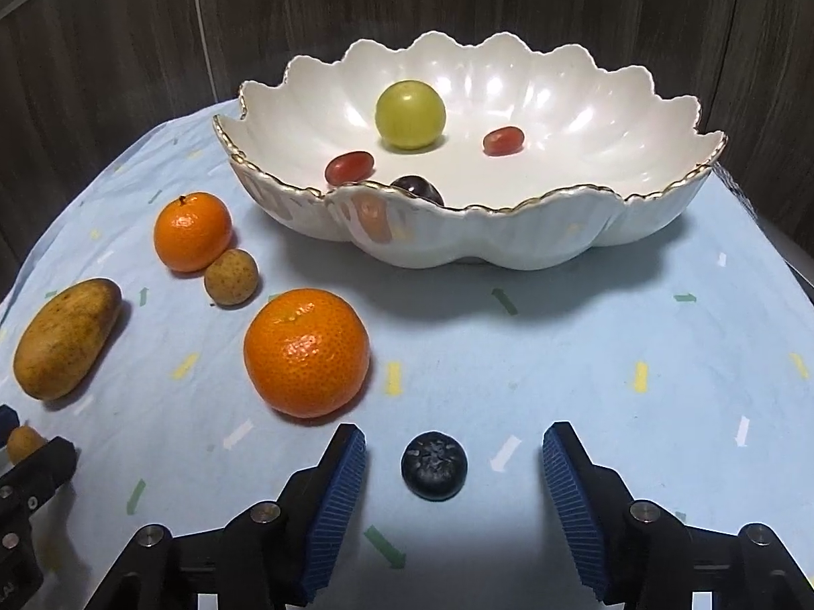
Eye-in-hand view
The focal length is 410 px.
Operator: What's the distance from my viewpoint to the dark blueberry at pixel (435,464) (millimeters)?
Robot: Its depth is about 120 millimeters.
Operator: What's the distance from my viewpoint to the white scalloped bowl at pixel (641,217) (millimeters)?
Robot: Its depth is about 144 millimeters.
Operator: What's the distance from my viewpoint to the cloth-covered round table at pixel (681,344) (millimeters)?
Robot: Its depth is about 161 millimeters.
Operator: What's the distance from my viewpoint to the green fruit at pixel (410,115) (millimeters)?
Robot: Its depth is about 237 millimeters.
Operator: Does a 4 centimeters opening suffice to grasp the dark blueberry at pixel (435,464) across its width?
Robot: Yes
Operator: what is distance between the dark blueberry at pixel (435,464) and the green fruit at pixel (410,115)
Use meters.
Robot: Straight line: 0.210 meters.
